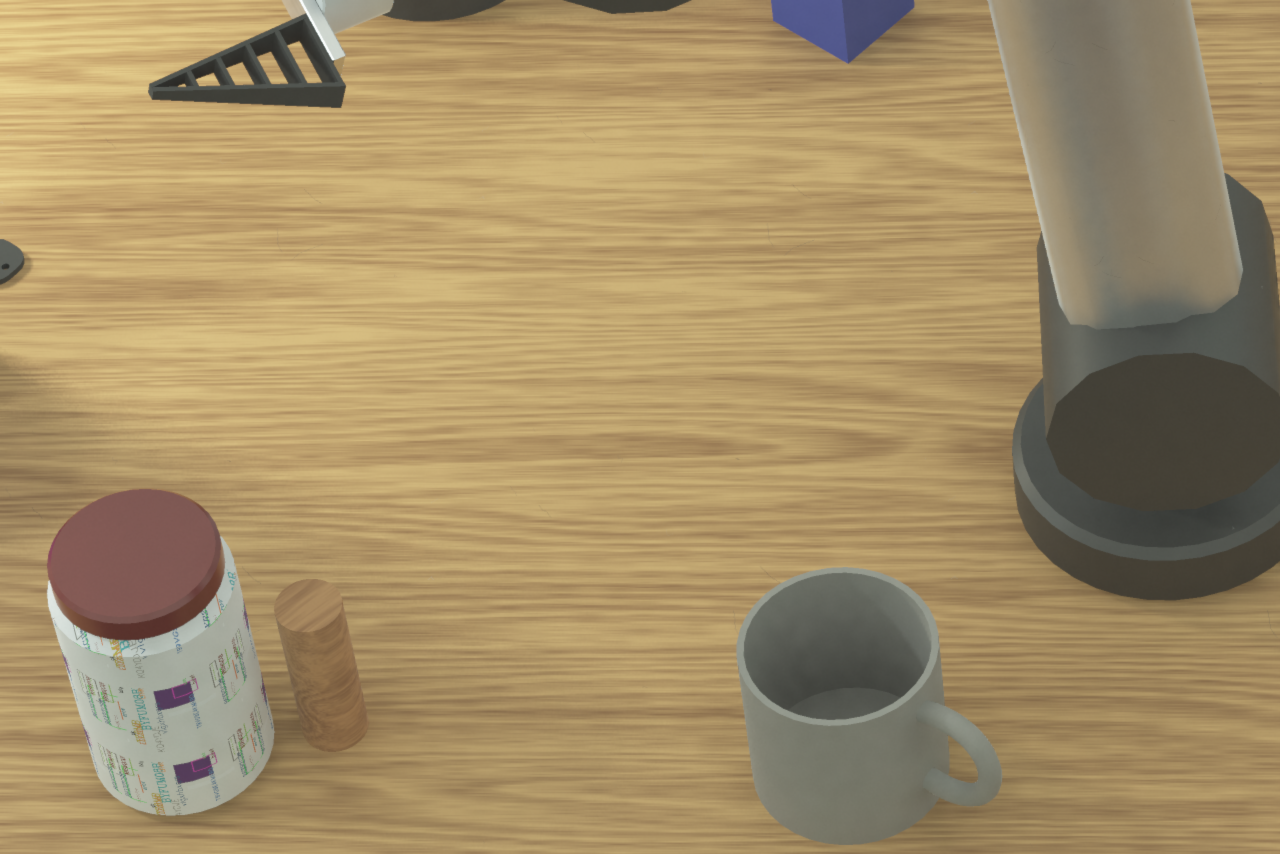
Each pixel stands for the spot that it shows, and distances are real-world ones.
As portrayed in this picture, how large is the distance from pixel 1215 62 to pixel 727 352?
285 mm

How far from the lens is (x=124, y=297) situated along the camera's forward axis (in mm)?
2508

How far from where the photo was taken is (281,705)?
233.7 cm

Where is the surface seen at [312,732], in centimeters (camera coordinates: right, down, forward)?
(-14.1, 13.2, 231.1)

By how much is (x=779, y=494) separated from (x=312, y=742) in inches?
9.46

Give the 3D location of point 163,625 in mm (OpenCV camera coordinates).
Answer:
(-196, 82, 2208)

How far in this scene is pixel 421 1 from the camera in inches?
102.35

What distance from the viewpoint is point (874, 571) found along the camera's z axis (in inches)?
88.50

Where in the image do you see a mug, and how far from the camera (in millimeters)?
(852, 709), 2300 millimeters

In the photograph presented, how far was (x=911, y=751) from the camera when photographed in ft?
7.303

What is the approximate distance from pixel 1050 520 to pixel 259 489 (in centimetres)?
36.3

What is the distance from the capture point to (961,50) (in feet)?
8.401

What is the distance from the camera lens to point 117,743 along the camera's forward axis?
2266 mm

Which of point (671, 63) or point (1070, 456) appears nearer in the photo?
point (1070, 456)

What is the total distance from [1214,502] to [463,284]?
387mm

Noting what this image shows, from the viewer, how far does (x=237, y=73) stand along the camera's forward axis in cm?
259.9

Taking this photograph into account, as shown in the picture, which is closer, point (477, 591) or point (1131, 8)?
point (1131, 8)

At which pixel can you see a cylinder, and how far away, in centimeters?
(321, 664), 227.3 centimeters

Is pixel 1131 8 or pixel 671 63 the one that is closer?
pixel 1131 8
